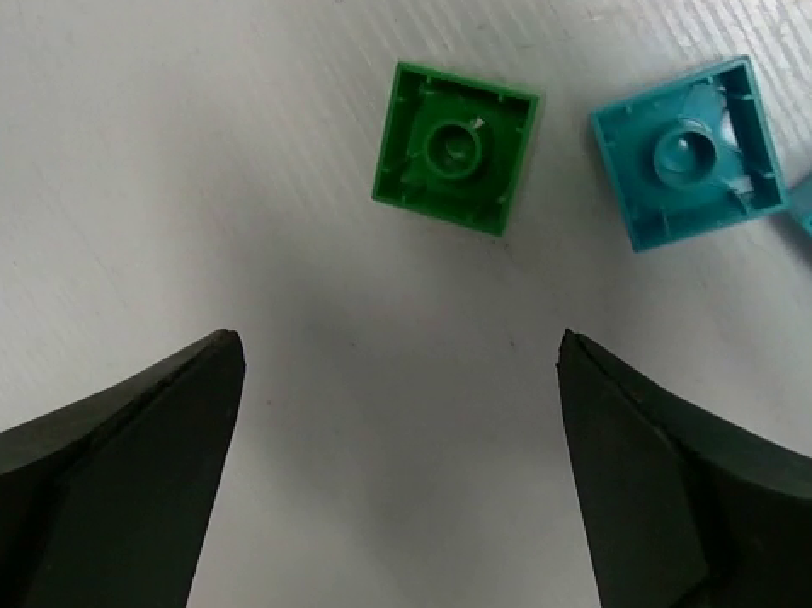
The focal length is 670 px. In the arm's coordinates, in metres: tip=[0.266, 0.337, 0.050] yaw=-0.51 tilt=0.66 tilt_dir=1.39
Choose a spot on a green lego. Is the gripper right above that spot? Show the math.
Green lego: at (455, 149)
Where the gripper would land: (436, 301)
Gap right in the image: about 0.008 m
Gap up in the image: about 0.042 m
Image right, in the arm's axes = (cos(yaw), sin(yaw)) = (cos(-0.51), sin(-0.51)) = (0.873, -0.488)
Image up, in the arm's axes = (-sin(yaw), cos(yaw)) = (0.488, 0.873)
Move = gap right * image right + gap up * image up = 0.008 * (0.873, -0.488) + 0.042 * (0.488, 0.873) = (0.027, 0.033) m
Target = tip + move = (0.266, 0.337) + (0.027, 0.033) = (0.293, 0.370) m
Length of the move = sqrt(0.027^2 + 0.033^2) = 0.043 m
Lined up (within 0.02 m)? 0.043 >= 0.02, so no
